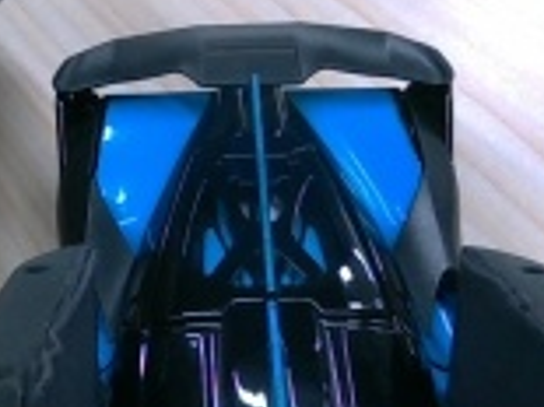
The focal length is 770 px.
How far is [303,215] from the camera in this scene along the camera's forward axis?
0.335 ft

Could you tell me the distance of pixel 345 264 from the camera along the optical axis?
0.319 ft

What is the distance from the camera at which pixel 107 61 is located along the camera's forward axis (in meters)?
0.123

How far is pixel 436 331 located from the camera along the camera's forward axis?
94 millimetres

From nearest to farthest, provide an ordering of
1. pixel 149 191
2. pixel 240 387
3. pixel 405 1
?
1. pixel 240 387
2. pixel 149 191
3. pixel 405 1

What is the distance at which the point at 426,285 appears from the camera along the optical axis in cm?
9.8

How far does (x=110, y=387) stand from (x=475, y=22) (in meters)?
0.145

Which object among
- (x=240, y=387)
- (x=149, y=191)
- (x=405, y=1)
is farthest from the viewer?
(x=405, y=1)

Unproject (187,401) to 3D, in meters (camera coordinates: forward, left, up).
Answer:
(0.085, 0.010, -0.022)

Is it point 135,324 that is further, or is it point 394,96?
point 394,96

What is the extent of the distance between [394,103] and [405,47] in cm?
1.1

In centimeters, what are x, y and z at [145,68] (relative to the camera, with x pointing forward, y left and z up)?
(12.3, 2.0, 2.2)

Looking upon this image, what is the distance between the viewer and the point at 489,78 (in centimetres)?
18.4

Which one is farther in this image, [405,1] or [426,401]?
[405,1]

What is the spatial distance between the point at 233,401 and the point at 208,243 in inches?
0.91

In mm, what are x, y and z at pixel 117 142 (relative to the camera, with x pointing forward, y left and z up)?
(114, 23, 9)

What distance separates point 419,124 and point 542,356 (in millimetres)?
52

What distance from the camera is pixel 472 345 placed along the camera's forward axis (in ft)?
0.279

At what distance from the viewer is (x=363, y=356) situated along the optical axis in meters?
0.089

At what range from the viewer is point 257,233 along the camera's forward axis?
0.100 meters

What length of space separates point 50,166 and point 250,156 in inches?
2.75

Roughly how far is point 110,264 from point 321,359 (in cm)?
3.1

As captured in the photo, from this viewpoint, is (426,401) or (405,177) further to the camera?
(405,177)
